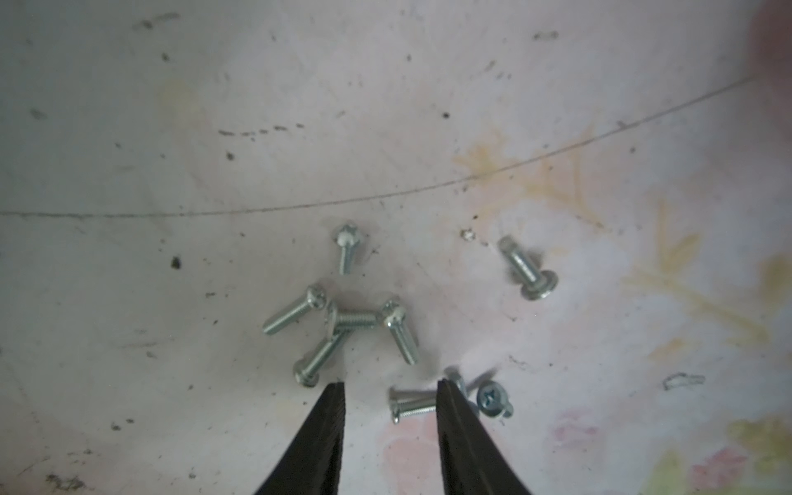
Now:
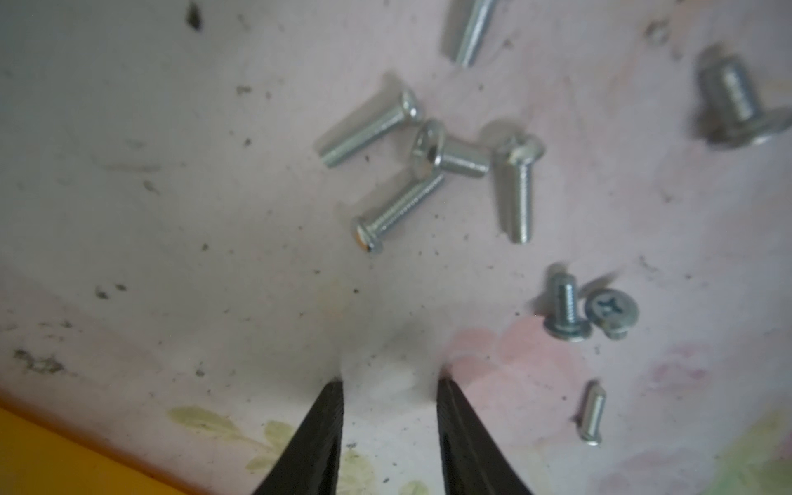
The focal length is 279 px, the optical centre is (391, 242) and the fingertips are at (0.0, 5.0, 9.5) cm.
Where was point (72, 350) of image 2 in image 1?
[91, 470]
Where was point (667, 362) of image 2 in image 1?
[562, 425]
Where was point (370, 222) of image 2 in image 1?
[303, 367]
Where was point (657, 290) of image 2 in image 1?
[532, 376]
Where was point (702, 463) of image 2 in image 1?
out of view
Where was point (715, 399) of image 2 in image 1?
[615, 448]
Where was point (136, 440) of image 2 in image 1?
out of view
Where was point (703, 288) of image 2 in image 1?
[566, 370]
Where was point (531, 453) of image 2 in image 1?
out of view
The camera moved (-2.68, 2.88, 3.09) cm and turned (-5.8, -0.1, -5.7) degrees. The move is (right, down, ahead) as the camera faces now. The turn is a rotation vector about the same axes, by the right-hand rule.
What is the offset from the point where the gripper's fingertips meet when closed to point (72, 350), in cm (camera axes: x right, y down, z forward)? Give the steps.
In image 1: (91, 470)
Lens distortion: small, but non-square pixels can throw off triangulation
Estimated depth ≈ 8.2 cm
Right of the camera ≈ -9.5 cm
Down from the camera ≈ 3.0 cm
Offset = (right, down, depth) - fingertips = (-9.5, 3.0, 8.2) - (0.0, 5.0, 9.5) = (-9.5, -2.0, -1.3) cm
Is that point where the fingertips would close? no
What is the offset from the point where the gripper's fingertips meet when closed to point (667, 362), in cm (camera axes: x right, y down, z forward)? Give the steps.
In image 1: (562, 425)
Lens distortion: small
Corrected for the turn = (562, 425) rotated by (5.8, 0.1, 5.7) degrees = (536, 402)
Parallax in x = 536 - 667 = -131 px
Pixels from centre = 536 - 391 = 145 px
Depth = (focal length * move right - pixels from centre * move ahead) / parallax = (279 * (-2.68) - 145 * 3.09) / (-131) = (-747.72 - 448.05) / (-131) = -1195.77 / (-131) = 9.1 cm
Right of the camera ≈ 9.0 cm
Down from the camera ≈ 3.7 cm
Offset = (right, down, depth) - fingertips = (9.0, 3.7, 9.1) - (0.0, 5.0, 9.5) = (9.0, -1.3, -0.4) cm
Is that point where the fingertips would close? no
